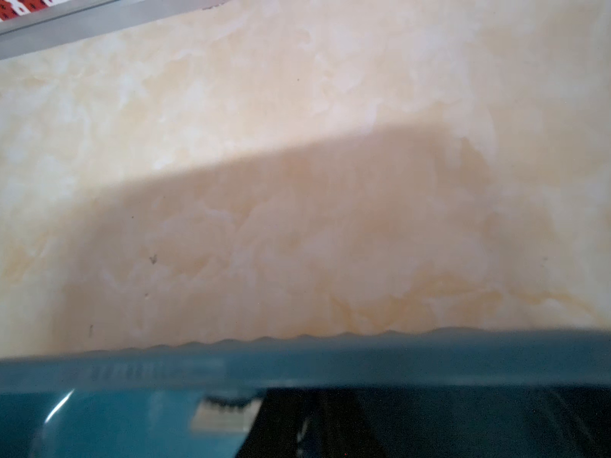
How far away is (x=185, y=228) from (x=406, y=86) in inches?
4.83

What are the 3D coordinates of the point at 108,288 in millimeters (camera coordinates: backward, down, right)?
(-135, 29, -103)

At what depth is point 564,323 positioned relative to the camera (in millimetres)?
90

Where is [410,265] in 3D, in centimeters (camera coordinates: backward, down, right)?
(-10.4, 1.3, 4.2)

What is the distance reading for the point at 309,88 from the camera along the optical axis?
0.410 feet

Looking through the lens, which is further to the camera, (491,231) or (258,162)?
(258,162)

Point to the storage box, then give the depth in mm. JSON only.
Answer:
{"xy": [333, 356], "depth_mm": 70}

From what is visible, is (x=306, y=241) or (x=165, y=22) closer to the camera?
(x=306, y=241)

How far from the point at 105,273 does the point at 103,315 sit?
0.020m

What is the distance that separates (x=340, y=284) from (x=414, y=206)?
0.143ft

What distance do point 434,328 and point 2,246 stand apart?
24.2cm

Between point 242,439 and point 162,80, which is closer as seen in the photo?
point 242,439

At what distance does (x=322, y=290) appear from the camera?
110 mm

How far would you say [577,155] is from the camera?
0.314 feet

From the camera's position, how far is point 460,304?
9.8 cm

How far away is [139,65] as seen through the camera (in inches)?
6.00

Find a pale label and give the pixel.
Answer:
[224,412]

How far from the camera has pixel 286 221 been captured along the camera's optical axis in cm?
11.8

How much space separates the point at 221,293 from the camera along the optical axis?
121mm
